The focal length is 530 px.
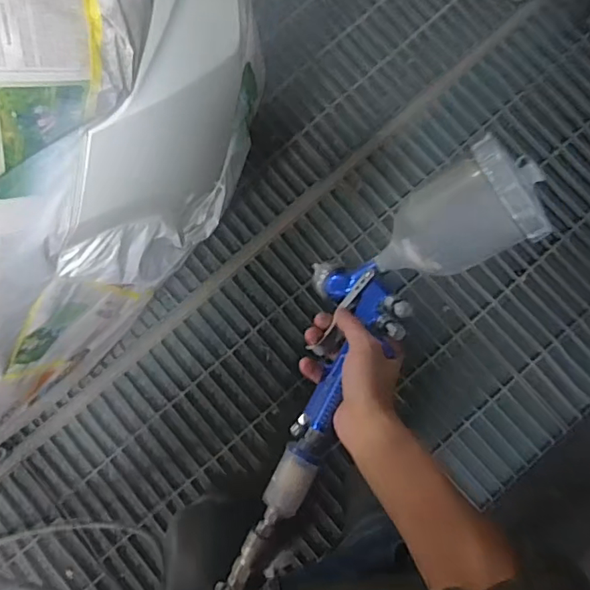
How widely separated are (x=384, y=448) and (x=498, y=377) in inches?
41.82

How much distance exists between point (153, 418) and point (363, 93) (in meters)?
1.053

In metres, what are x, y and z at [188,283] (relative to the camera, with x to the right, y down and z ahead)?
(-0.288, -0.032, 1.452)

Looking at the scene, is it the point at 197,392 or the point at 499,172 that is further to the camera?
the point at 197,392

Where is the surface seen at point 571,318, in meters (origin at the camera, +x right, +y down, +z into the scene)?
(0.724, 0.062, 1.400)

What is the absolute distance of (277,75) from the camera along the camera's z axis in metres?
1.449

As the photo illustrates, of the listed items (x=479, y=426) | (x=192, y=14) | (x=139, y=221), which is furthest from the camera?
(x=479, y=426)

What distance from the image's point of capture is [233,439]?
1.428m

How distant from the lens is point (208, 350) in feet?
4.746

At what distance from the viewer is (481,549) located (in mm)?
394

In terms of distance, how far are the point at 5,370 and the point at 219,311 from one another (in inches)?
24.67

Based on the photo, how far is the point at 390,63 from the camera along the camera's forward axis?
4.835 feet

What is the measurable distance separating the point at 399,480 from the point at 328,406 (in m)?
0.097

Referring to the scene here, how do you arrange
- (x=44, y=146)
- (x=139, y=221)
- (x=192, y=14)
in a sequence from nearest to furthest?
(x=44, y=146) → (x=192, y=14) → (x=139, y=221)

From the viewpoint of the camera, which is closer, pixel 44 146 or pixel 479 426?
pixel 44 146

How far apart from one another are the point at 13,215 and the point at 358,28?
118.0 cm

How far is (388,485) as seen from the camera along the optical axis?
44.0cm

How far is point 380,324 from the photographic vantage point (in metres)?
0.500

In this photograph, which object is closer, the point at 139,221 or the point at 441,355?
the point at 139,221

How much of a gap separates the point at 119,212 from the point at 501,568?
0.657m

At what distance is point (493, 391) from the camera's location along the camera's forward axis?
1.391 m

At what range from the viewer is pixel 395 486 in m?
0.436

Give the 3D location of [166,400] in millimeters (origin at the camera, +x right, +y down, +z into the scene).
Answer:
(-350, 286, 1455)
